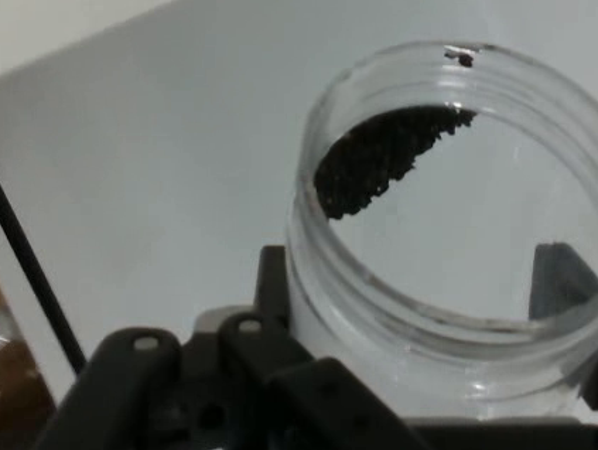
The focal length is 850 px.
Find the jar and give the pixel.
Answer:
(468, 211)

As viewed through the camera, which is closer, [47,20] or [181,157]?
[47,20]

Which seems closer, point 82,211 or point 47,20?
point 47,20

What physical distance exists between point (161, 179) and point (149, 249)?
93mm

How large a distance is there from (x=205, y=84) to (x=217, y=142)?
7.6 centimetres

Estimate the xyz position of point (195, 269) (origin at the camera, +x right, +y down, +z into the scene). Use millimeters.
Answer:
(-133, 58, 1107)

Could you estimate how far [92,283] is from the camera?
3.645 feet

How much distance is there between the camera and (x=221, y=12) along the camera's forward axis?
1.08 meters

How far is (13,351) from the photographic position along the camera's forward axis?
5.388 ft

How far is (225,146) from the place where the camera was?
109.6 centimetres

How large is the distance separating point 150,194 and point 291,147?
0.19 metres

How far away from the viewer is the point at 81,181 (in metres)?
1.10

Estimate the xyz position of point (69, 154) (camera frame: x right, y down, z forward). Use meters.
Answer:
(-0.295, -0.090, 1.095)

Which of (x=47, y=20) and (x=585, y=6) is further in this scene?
(x=585, y=6)

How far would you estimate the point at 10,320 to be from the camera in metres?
1.34

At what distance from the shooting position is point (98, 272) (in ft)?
3.64

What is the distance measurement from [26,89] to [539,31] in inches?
25.93

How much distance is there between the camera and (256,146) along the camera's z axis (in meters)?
1.10
